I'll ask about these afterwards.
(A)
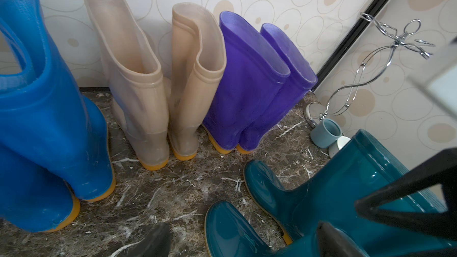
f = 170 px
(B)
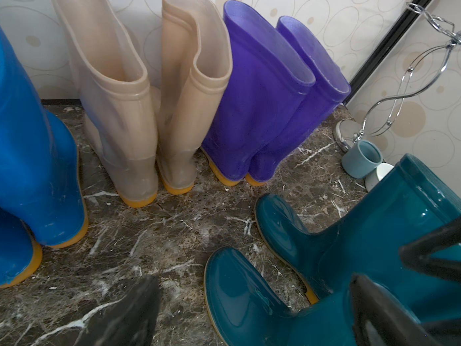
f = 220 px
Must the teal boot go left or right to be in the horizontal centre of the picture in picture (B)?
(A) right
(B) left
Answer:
(B)
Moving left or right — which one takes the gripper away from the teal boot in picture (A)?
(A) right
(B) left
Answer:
(B)
